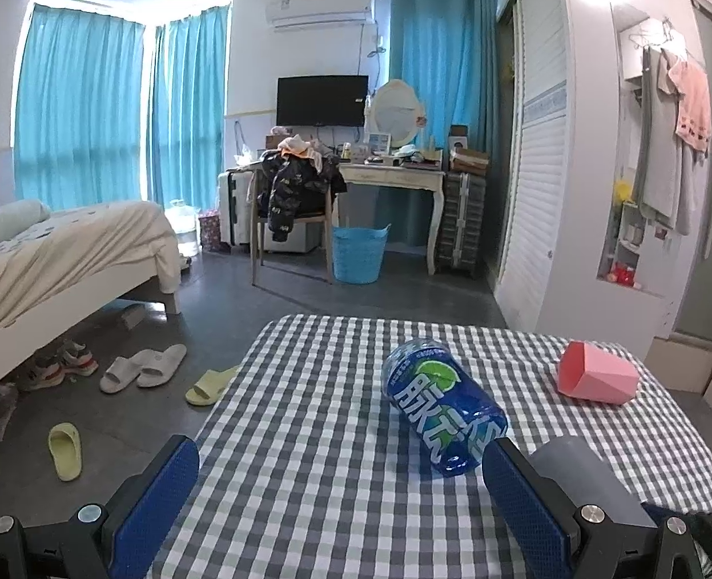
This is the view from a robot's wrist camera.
* **range to the spot at pixel 370,204:** 8.9 ft.
* **the spot at pixel 234,193 ↔ the spot at pixel 84,148 distance:** 5.0 ft.
* **the spot at pixel 427,320 ↔ the spot at pixel 183,484 distance:** 5.5 ft.
* **the spot at pixel 183,484 observed depth:** 0.3 ft.
* **camera distance the spot at pixel 234,193 minus the spot at pixel 293,347:** 6.9 ft.
* **the spot at pixel 427,320 vs the spot at pixel 444,365 nearer:** The spot at pixel 444,365.
* **the spot at pixel 84,148 range from camera:** 7.2 ft.
* **the spot at pixel 370,204 ↔ the spot at pixel 293,347 distance:** 7.9 ft.
